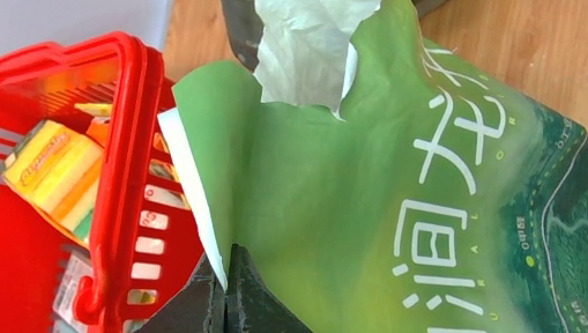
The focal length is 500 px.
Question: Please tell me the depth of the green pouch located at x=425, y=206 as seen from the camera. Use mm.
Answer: about 186 mm

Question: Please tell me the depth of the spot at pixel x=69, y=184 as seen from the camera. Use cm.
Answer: about 39.9 cm

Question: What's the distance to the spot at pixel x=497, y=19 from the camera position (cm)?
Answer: about 40.2 cm

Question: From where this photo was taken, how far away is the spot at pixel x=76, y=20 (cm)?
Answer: about 59.2 cm

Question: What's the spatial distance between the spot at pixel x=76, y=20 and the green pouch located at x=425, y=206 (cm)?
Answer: about 54.7 cm

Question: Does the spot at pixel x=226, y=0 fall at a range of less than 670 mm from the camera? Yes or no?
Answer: yes

